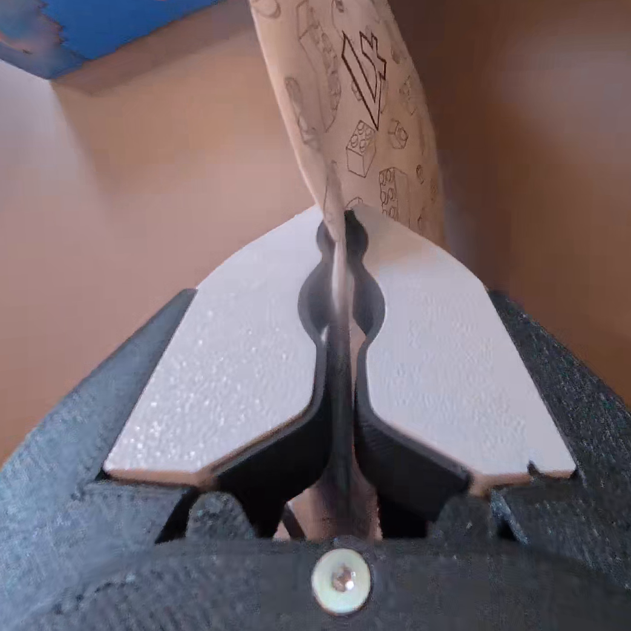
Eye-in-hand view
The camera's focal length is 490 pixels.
(1) How far is point x=111, y=10 from where the picture was taken? Give it in centimeters. Roughly is fine.
Solution: Approximately 26 centimeters.
(2) What's the distance from my viewpoint to point x=270, y=391? Give it in centimeters. Roughly is fine.
Solution: Approximately 8 centimeters.
(3) Range to point x=207, y=23? Give it in centimeters. Roughly is fine.
Solution: Approximately 28 centimeters.
(4) Let me know the depth of point x=109, y=205. Give it in centimeters. Roughly is fine.
Solution: Approximately 31 centimeters.
(5) From where this photo was taken, how far away is point x=572, y=498? Give it in centimeters. Roughly is fine.
Solution: Approximately 6 centimeters.
(6) Of the two, point x=530, y=139 and point x=149, y=486, which is closest to the camera?
Solution: Point x=149, y=486.
(7) what is distance between point x=109, y=205 and point x=270, y=391
Give it in centimeters. Roughly is fine.
Solution: Approximately 28 centimeters.
